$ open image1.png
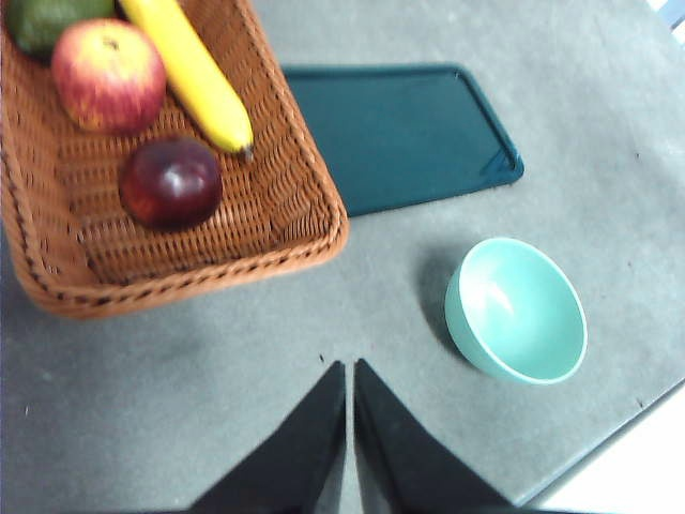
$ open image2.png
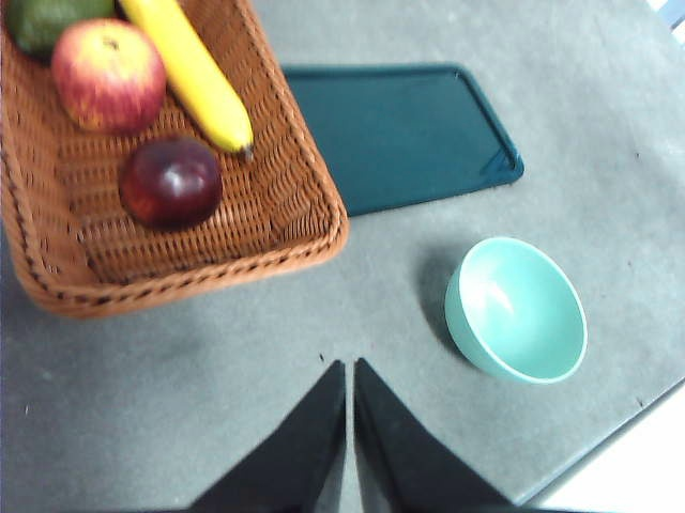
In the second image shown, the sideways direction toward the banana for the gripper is left.
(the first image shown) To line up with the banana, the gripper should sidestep left.
